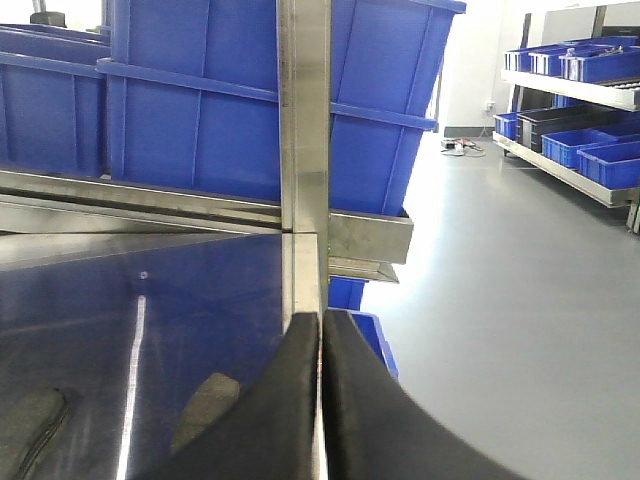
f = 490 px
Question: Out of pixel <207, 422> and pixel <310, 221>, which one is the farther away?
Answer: Pixel <310, 221>.

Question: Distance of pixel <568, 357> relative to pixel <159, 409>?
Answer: 177.5 cm.

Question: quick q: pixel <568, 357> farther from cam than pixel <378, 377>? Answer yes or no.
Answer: Yes.

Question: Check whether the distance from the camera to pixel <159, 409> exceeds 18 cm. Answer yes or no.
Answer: Yes.

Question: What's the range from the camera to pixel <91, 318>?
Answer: 46.3 cm.

